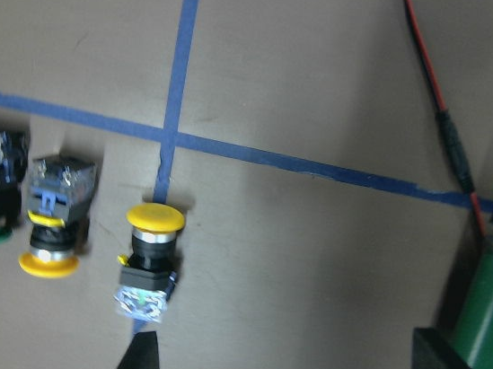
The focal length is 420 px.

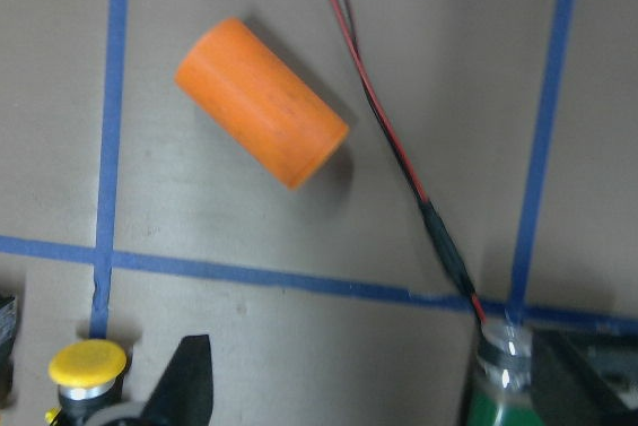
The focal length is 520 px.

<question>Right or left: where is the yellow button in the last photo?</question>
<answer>left</answer>
